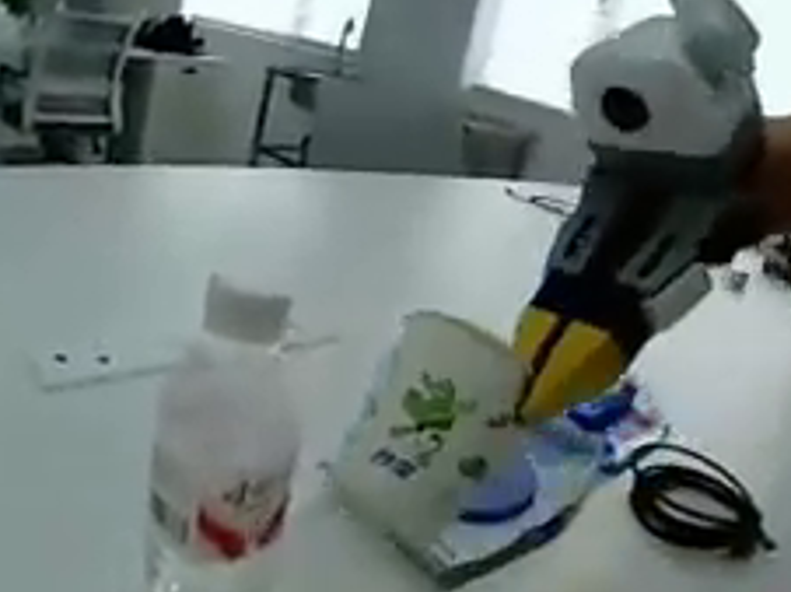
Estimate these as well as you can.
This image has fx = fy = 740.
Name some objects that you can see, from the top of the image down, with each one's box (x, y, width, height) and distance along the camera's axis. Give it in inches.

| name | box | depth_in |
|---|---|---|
| office chair | [21, 14, 115, 147] | 116.2 |
| white power strip | [32, 329, 304, 63] | 19.4 |
| coiled black cable | [623, 441, 154, 116] | 21.6 |

